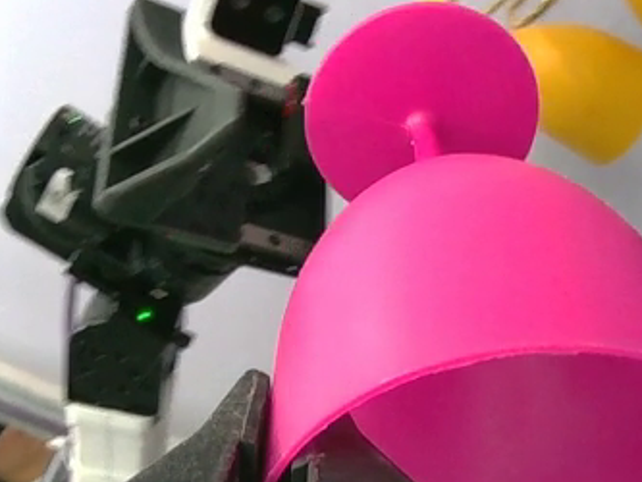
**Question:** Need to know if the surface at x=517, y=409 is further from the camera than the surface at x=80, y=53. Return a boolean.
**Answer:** False

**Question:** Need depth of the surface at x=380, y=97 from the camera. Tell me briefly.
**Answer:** Approximately 23.8 cm.

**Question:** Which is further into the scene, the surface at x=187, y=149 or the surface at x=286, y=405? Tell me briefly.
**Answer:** That would be the surface at x=187, y=149.

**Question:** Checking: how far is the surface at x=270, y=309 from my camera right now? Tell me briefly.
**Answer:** Looks like 79.2 cm.

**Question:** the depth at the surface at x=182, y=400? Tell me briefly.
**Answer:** 83.2 cm from the camera.

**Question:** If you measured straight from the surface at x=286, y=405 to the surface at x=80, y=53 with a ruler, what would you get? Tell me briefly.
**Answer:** Roughly 65.5 cm in a straight line.

